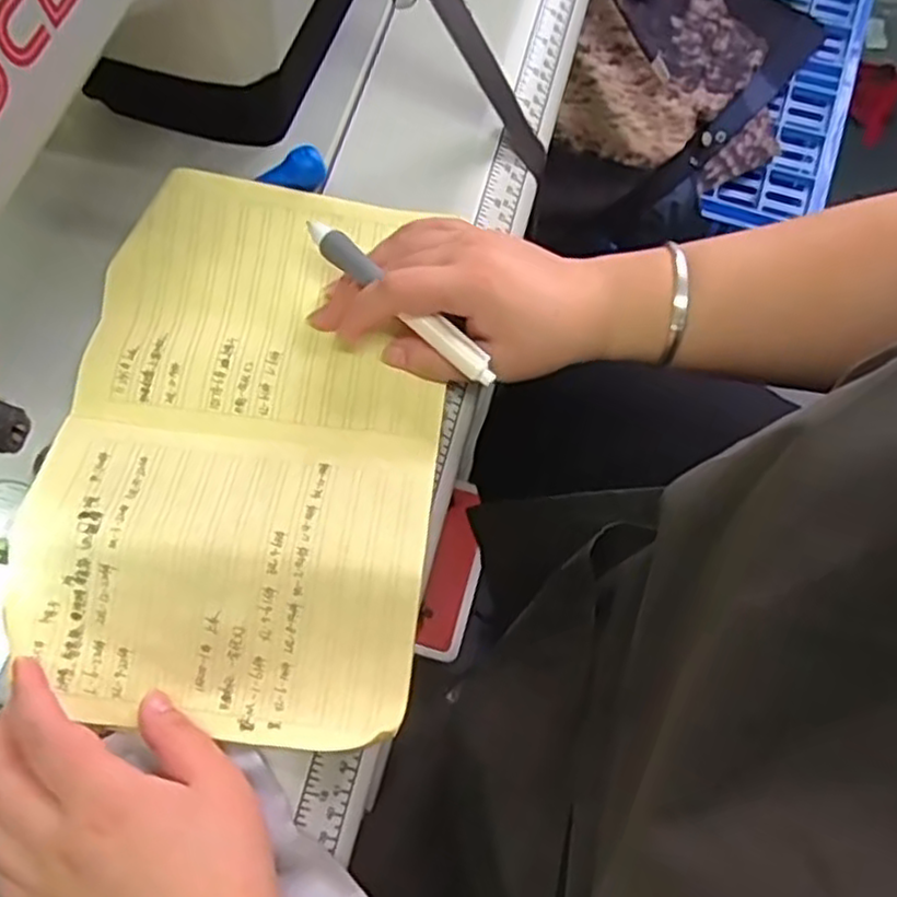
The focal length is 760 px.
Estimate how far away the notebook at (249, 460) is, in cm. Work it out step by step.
Edge pixels: (227, 177), (227, 742)
Physical size parallel to the image plane ≈ 28.5 cm
Size in the image = 742 - 177 = 565 px
Distance = focal length × physical size / size in the image = 760 × 28.5 / 565 = 38.3 cm
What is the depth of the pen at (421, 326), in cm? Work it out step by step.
Edge pixels: (307, 222), (494, 380)
Physical size parallel to the image plane ≈ 12.3 cm
Size in the image = √((494 - 307)² + (380 - 222)²) = 245 px
Distance = focal length × physical size / size in the image = 760 × 12.3 / 245 = 38.2 cm
